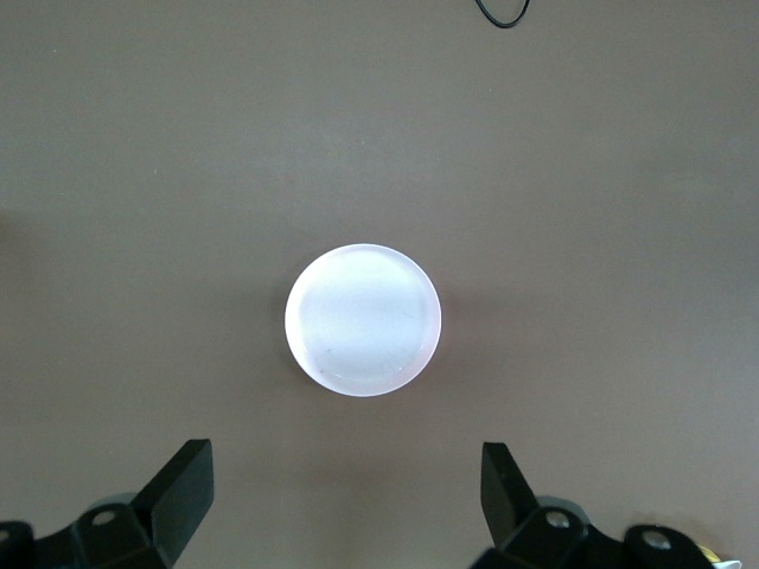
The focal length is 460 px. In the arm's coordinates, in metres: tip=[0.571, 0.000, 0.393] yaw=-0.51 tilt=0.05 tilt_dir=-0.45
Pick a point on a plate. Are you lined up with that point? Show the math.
Plate: at (362, 313)
Spot straight below the gripper: (354, 299)
Offset right in the picture: about 0.010 m
Offset up in the picture: about -0.018 m
Picture right, in the arm's axes = (cos(yaw), sin(yaw)) = (cos(-0.51), sin(-0.51)) = (0.873, -0.488)
Picture up, in the arm's axes = (-sin(yaw), cos(yaw)) = (0.488, 0.873)
Move = offset right * picture right + offset up * picture up = 0.010 * (0.873, -0.488) + (-0.018) * (0.488, 0.873) = (0.000, -0.021) m
New position = tip + move = (0.571, 0.000) + (0.000, -0.021) = (0.571, -0.021) m
Distance to move = sqrt(0.000^2 + (-0.021)^2) = 0.021 m
Lined up (within 0.02 m)? 0.021 >= 0.02, so no
